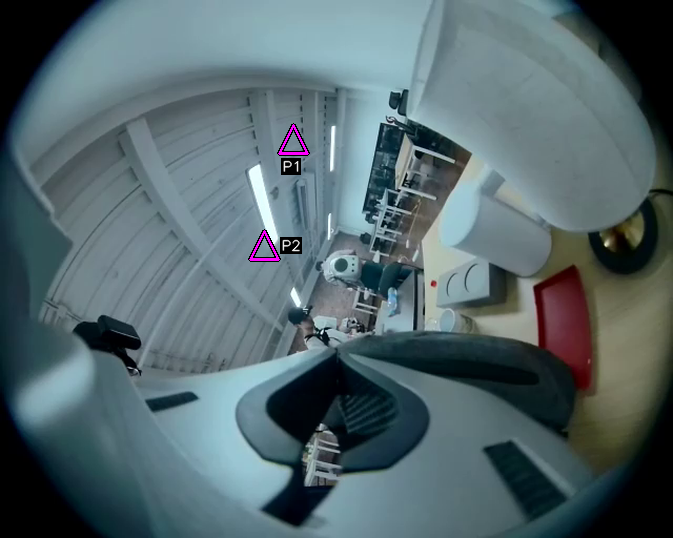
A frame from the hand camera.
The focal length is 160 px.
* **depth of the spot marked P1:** 9.1 ft
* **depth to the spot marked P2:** 9.8 ft
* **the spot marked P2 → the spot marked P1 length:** 7.7 ft
